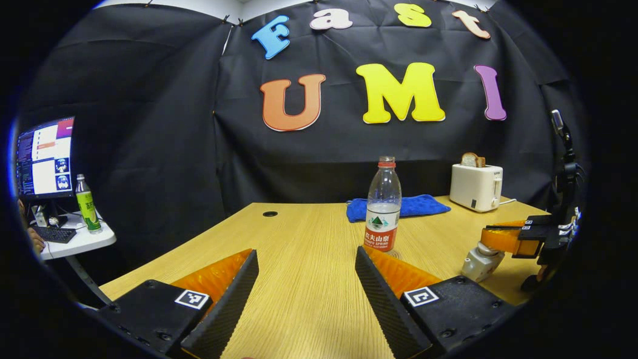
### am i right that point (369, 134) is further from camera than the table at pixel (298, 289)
Yes.

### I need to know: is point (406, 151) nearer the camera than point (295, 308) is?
No.

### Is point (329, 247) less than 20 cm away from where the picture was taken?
No.

